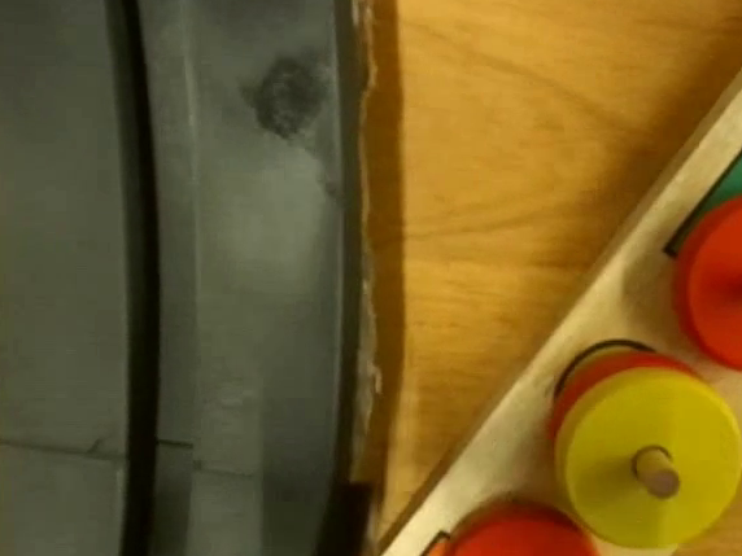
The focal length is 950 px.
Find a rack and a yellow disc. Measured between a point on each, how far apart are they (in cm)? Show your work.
Rack: pixel (625, 297), depth ≈ 19.8 cm
Yellow disc: pixel (618, 491), depth ≈ 18.4 cm
Offset in the image plane ≈ 3.9 cm
Depth offset = 19.8 - 18.4 = 1.4 cm
Straight-line distance = √(offset in the image plane² + depth offset²) = √(3.9² + 1.4²) = 4.1 cm
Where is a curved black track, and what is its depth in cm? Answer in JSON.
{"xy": [257, 244], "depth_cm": 16.6}
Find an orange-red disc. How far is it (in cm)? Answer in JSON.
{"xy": [724, 297], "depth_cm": 18.1}
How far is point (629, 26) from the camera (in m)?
0.197
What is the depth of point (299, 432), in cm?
17.2
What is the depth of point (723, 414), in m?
0.179
